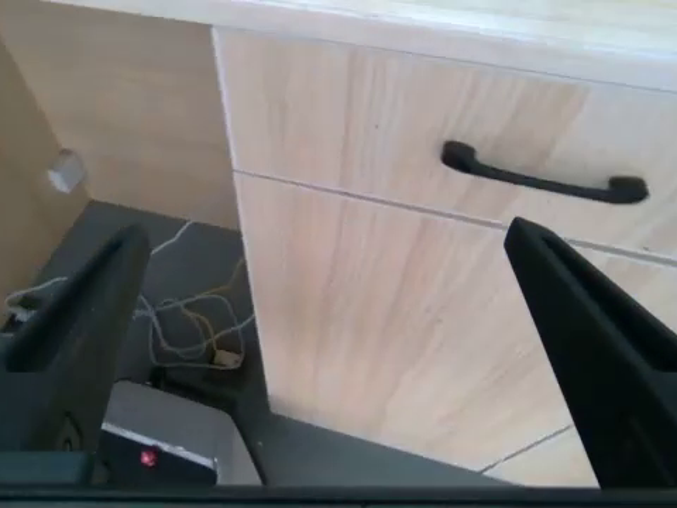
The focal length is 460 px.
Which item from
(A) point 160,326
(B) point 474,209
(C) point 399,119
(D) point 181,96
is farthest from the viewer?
(A) point 160,326

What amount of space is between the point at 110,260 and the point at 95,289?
11 mm

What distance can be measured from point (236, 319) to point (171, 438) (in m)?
0.38

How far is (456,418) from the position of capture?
823 mm

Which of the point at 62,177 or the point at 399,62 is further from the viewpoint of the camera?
the point at 62,177

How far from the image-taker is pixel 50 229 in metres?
1.23

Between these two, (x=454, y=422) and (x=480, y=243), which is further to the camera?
(x=454, y=422)

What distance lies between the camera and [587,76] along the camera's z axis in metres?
0.28

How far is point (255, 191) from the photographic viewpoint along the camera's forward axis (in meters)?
0.43

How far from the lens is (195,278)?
1.24 meters

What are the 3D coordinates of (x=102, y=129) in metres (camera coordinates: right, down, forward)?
(-0.590, -0.311, 1.108)

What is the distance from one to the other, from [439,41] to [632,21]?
0.390ft

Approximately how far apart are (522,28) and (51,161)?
1253mm

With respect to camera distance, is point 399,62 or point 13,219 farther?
point 13,219

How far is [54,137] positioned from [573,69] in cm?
127.2

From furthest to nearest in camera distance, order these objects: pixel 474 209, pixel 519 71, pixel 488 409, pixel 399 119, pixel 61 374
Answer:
pixel 488 409 > pixel 474 209 > pixel 399 119 > pixel 519 71 > pixel 61 374

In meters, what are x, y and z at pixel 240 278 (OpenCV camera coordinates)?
(-0.270, 0.069, 1.252)

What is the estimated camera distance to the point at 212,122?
1014 mm

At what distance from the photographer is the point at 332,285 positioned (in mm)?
556

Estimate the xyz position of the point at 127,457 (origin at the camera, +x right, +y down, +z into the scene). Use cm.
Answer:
(-40.3, 39.0, 84.9)

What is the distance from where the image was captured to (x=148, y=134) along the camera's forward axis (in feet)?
3.58

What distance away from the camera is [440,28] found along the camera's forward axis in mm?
281

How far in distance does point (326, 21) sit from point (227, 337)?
1001mm
